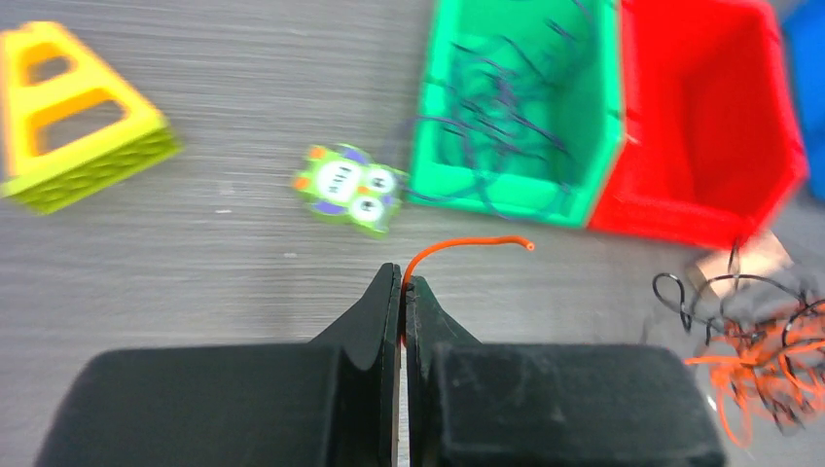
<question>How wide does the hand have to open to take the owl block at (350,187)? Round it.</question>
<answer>7 cm</answer>
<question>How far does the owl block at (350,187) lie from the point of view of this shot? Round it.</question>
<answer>28 cm</answer>
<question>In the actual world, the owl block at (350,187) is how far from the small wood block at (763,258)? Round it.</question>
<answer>31 cm</answer>
